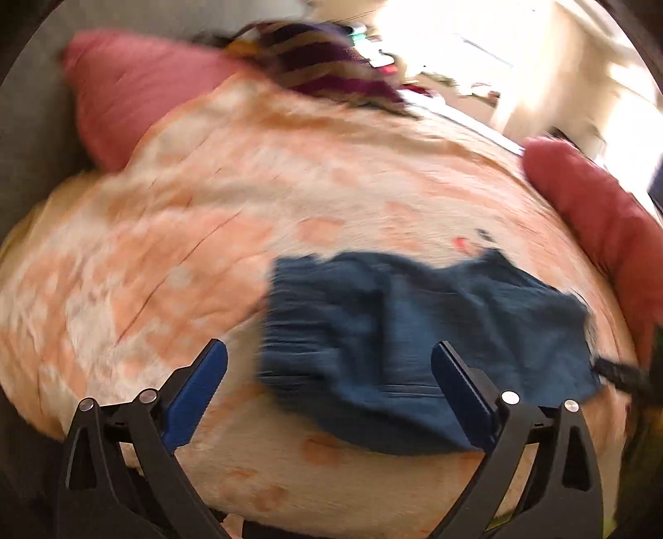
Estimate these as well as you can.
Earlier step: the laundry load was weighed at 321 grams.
Tell me how far into the scene the pants at pixel (414, 331) sits, measured from the camera. I need it in centimeters. Answer: 17.3 cm
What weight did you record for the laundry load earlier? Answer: The laundry load was recorded at 321 grams.
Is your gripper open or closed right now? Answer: My gripper is open, with its two fingers spread apart.
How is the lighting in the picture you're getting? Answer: Bright light at the upper right washes out part of the background, and the image looks somewhat soft and blurry.
What is the distance between the camera and the surface at (405, 290), in centimeters? Answer: 20.1 cm
Tell me how far it is between the pants at pixel (414, 331) and the surface at (519, 112). I need it in centimeters. Answer: 317.7 cm
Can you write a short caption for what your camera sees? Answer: A crumpled blue garment lies on a bed with an orange and cream patterned cover, in front of a robot gripper.
How far does the surface at (339, 78) lie from the point of view of this shot, in centimeters? Answer: 51.7 cm
